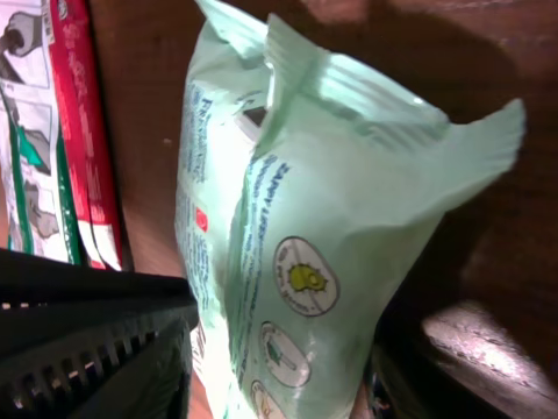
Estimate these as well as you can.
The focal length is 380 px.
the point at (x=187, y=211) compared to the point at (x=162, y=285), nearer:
the point at (x=187, y=211)
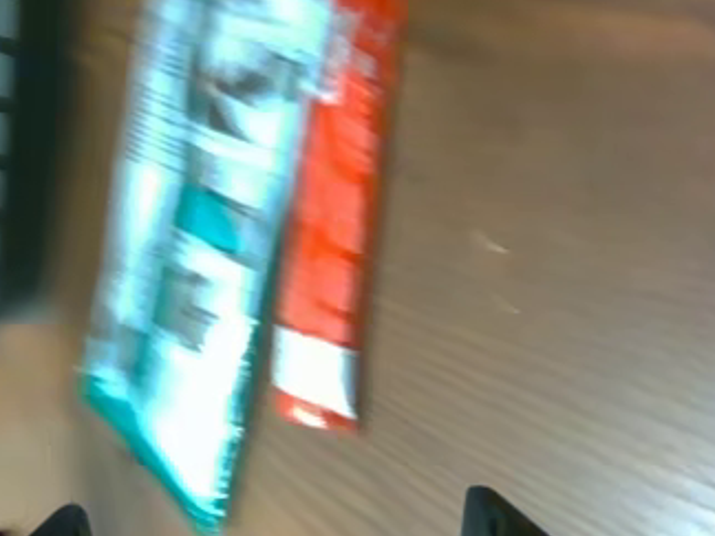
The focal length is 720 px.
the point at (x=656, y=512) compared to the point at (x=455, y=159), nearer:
the point at (x=656, y=512)
